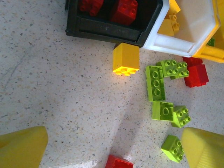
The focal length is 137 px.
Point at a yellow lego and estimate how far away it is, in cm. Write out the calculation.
Position in the image: (126, 59)
Endpoints: (126, 43), (126, 75)
Span in pixels = 75 - 43 = 32 px
Physical span ≈ 5.1 cm
Depth = focal length × physical span / span in pixels = 137 × 5.1 / 32 = 21.8 cm
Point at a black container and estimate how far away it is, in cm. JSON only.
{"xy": [105, 29], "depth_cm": 18.8}
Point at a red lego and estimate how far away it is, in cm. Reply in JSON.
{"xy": [119, 162], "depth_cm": 19.0}
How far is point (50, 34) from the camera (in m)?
0.192
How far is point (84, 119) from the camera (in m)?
0.194
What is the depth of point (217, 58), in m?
0.302
